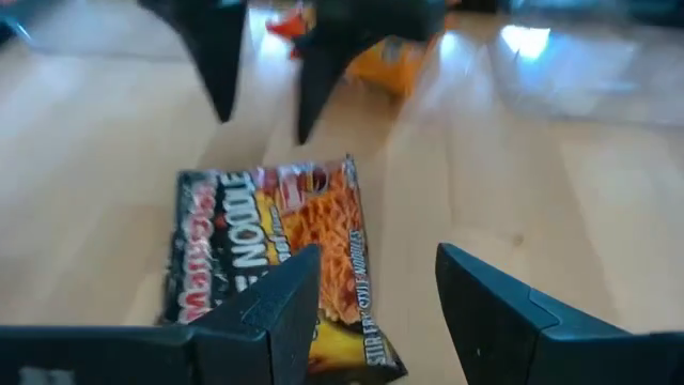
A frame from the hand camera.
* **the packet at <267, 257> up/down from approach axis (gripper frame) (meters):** down: 0.037
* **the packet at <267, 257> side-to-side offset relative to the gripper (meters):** left: 0.051
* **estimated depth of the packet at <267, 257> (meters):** 0.183
